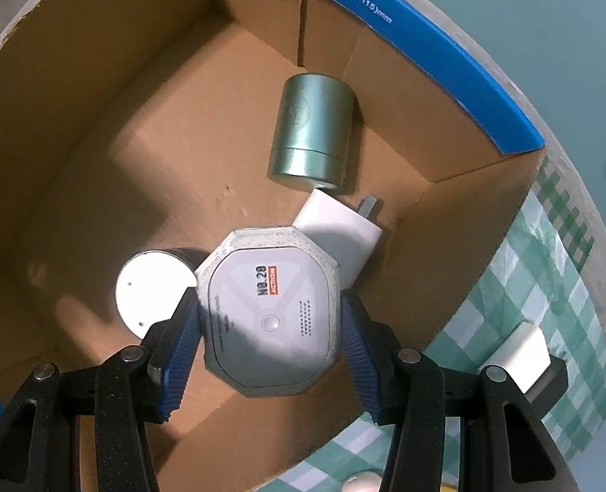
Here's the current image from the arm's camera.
the spot at pixel [263, 361] depth from viewpoint:
10.8 cm
the cardboard box located at [47, 175] depth from viewpoint:
17.2 cm
the spot at pixel [128, 154] depth from viewpoint:
18.7 cm
the spot at pixel [387, 4] depth from viewpoint:
9.1 cm
the spot at pixel [285, 386] depth from viewpoint:
11.0 cm
the spot at pixel [298, 15] depth from viewpoint:
13.6 cm
